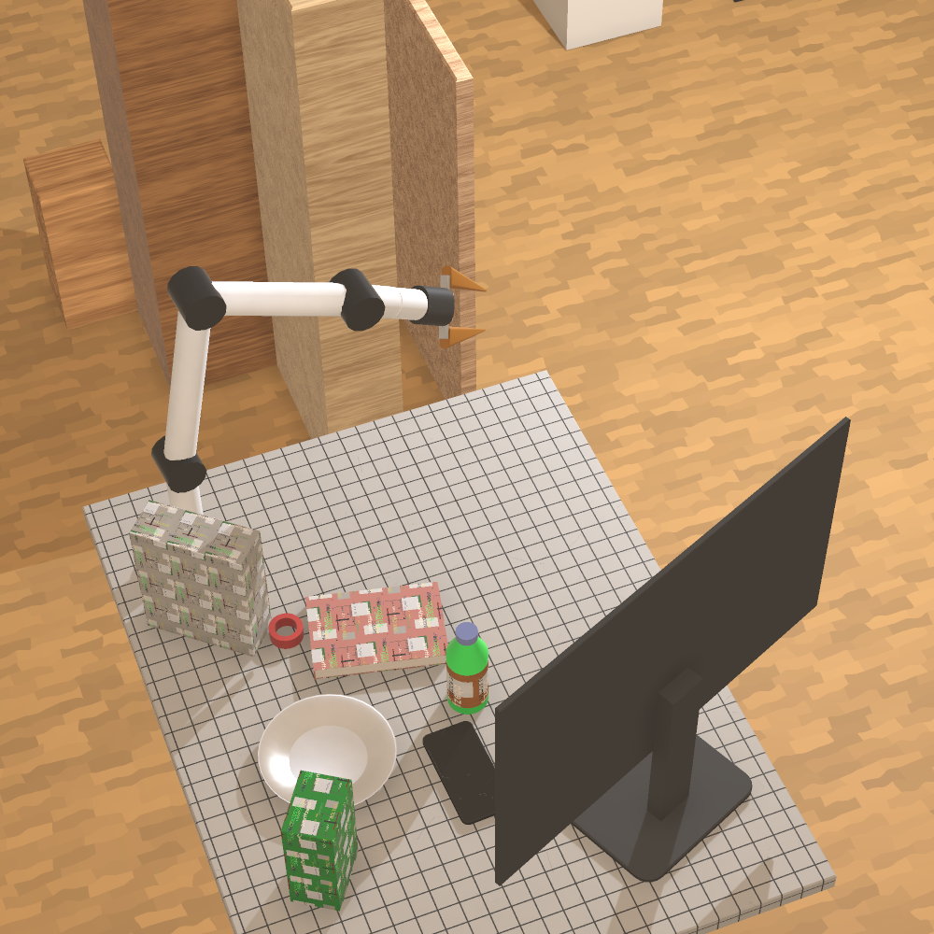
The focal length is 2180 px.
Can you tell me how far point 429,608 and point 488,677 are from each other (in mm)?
169

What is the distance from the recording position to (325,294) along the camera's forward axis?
2.879 meters

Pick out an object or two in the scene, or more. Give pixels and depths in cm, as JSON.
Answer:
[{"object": "book", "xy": [376, 629], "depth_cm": 307.3}]

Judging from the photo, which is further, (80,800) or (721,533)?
(80,800)

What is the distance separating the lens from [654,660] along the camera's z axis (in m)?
2.622

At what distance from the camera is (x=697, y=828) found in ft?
9.417

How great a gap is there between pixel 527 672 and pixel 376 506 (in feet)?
1.224

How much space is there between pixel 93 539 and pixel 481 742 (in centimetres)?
67.8

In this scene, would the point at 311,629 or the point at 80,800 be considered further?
the point at 80,800

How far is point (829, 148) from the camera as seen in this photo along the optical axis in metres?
5.072

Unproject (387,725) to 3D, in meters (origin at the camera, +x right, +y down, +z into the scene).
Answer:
(-0.109, 0.351, 2.969)

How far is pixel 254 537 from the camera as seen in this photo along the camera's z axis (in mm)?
2943

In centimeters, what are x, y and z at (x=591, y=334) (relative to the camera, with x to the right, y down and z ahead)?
(26.8, -28.4, 468.5)

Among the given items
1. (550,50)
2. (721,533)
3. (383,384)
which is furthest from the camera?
(550,50)

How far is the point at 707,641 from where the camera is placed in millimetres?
2714

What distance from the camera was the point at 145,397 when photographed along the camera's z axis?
4579 millimetres

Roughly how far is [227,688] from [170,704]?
8.1cm

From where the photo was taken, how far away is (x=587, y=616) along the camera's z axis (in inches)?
122.50
